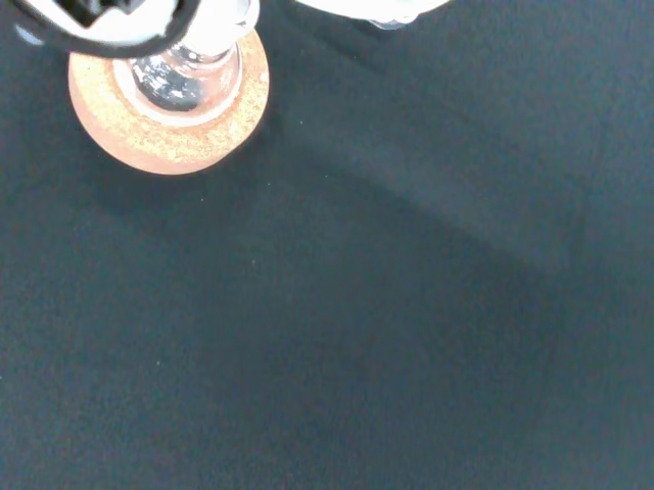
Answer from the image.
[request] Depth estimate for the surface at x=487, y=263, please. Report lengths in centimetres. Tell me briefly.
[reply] The surface at x=487, y=263 is at a depth of 34.2 centimetres.
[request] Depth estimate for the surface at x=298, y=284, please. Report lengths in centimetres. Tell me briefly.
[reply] The surface at x=298, y=284 is at a depth of 29.5 centimetres.
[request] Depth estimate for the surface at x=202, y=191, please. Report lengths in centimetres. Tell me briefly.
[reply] The surface at x=202, y=191 is at a depth of 27.9 centimetres.
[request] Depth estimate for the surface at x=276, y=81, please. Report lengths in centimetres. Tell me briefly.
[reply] The surface at x=276, y=81 is at a depth of 29.7 centimetres.
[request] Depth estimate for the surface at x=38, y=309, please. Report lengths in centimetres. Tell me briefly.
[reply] The surface at x=38, y=309 is at a depth of 24.8 centimetres.
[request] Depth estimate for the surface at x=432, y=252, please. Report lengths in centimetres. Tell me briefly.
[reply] The surface at x=432, y=252 is at a depth of 32.7 centimetres.
